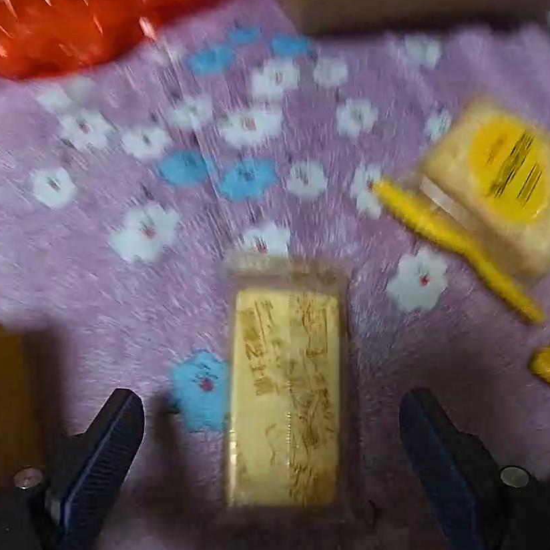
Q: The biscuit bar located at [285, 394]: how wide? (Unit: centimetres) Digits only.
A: 4
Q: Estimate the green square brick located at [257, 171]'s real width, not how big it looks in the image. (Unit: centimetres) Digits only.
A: Green square brick not found
